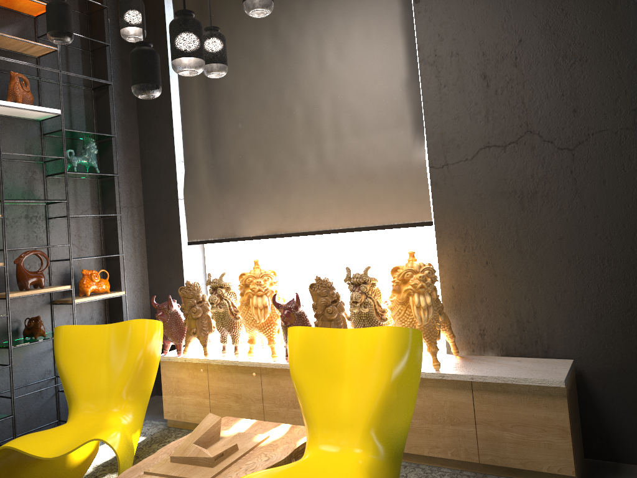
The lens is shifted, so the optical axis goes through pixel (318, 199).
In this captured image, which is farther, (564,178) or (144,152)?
(144,152)

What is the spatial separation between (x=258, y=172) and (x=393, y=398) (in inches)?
93.4

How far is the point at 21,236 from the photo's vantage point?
13.7ft

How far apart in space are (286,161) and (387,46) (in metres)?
1.12

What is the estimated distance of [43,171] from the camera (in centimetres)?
437

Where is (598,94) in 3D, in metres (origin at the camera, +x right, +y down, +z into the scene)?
(1.49, -0.56, 2.92)

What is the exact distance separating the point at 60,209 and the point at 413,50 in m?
3.04

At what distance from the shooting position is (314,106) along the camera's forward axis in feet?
13.4

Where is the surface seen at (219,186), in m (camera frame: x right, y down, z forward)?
(-0.81, -0.10, 4.52)

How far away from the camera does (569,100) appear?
118 inches

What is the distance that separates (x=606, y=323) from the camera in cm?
289

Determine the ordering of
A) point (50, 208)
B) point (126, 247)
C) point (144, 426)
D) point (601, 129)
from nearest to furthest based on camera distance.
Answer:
point (601, 129) < point (144, 426) < point (50, 208) < point (126, 247)

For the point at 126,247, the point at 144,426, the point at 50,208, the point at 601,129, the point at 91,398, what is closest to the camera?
the point at 601,129

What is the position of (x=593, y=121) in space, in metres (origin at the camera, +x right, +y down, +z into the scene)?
(1.47, -0.42, 2.93)

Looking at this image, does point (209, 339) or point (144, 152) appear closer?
point (209, 339)

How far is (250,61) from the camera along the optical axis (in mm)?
4361

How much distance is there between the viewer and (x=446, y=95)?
10.9 feet

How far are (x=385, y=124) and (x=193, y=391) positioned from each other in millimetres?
2283

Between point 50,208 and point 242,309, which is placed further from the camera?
point 50,208

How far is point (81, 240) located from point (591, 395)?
389 cm

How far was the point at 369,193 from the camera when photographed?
3832mm

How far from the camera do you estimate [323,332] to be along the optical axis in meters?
2.56

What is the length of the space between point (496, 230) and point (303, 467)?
1.71 metres
